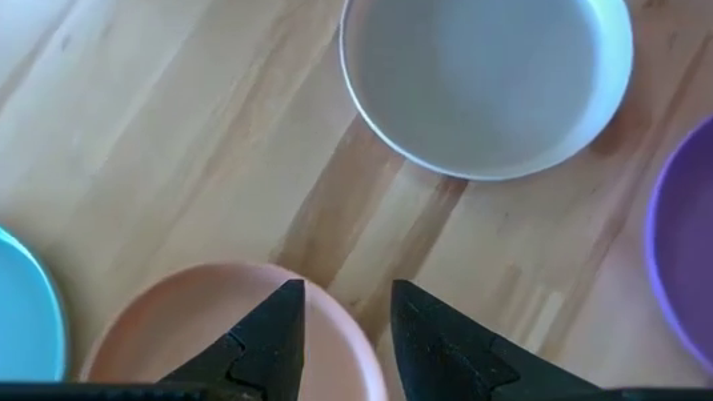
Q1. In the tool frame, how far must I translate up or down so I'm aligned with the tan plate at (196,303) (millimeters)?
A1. down 87mm

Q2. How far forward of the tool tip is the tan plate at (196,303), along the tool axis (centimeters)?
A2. 14.8cm

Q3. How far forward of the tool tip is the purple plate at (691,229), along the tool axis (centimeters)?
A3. 15.7cm

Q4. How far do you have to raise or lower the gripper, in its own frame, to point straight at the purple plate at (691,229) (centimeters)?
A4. down 4.0cm

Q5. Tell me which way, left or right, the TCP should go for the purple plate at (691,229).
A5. right

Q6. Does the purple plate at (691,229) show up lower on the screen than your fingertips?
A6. no

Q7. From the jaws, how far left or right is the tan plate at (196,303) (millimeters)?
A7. left 86mm

